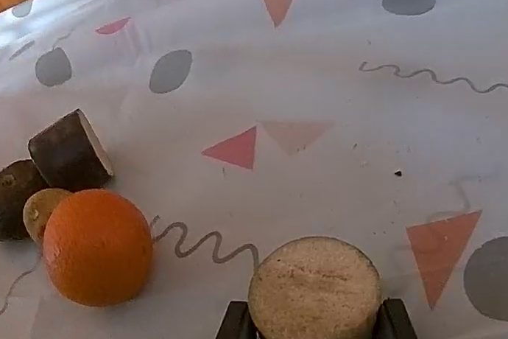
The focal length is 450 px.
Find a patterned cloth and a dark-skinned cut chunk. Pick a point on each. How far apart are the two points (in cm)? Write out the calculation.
Patterned cloth: pixel (472, 62), depth ≈ 19.3 cm
Dark-skinned cut chunk: pixel (312, 306), depth ≈ 10.7 cm
Offset in the image plane ≈ 11.3 cm
Depth offset = 19.3 − 10.7 = 8.6 cm
Total distance = √(offset in the image plane² + depth offset²) = √(11.3² + 8.6²) = 14.2 cm
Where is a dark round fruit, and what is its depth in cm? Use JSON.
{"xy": [6, 197], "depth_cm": 16.3}
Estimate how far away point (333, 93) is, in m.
0.196
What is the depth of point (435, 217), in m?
0.143
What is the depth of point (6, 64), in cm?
32.9
